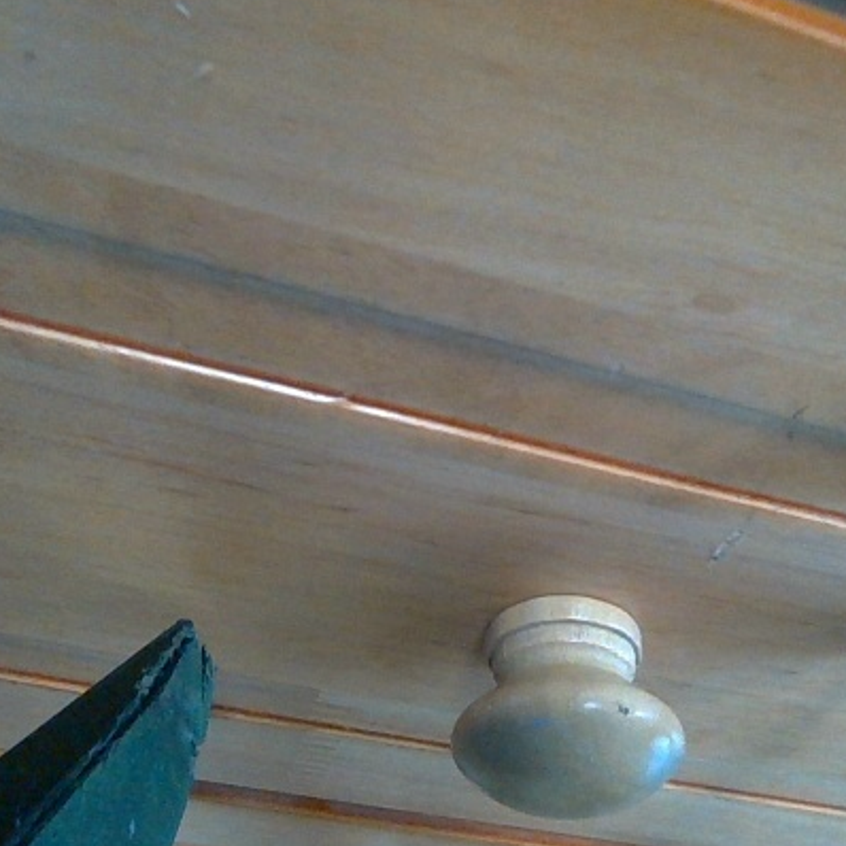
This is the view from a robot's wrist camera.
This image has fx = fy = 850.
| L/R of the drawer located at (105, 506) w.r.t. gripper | left |
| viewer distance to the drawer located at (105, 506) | 0.087 m |
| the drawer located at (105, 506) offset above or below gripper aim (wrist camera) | 0.021 m up |
